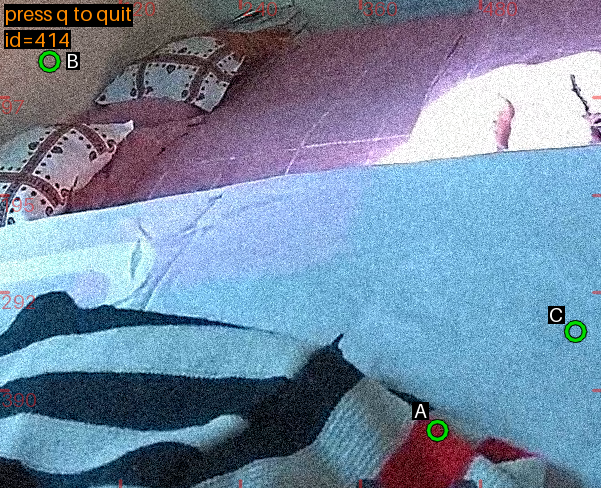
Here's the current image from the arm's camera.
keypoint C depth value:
0.2 m
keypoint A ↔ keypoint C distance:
0.1 m
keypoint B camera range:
1.8 m
